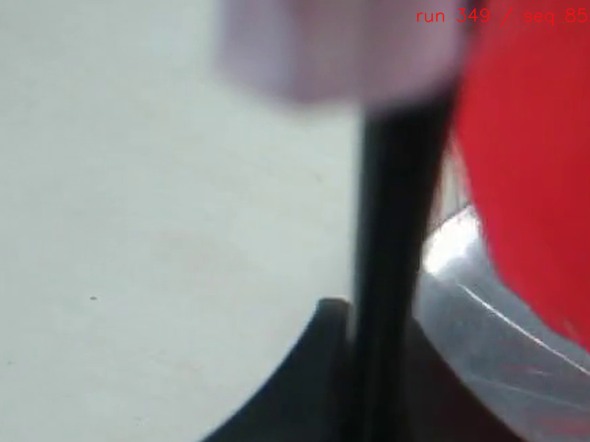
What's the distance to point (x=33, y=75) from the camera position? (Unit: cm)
48.0 cm
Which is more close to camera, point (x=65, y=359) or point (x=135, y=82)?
Point (x=65, y=359)
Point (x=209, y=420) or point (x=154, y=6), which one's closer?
Point (x=209, y=420)
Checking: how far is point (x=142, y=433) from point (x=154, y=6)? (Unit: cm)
31.9 cm
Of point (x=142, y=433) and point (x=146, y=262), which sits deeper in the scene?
Point (x=146, y=262)
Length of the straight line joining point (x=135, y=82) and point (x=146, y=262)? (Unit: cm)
14.9 cm
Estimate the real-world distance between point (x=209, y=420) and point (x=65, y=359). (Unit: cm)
8.3 cm
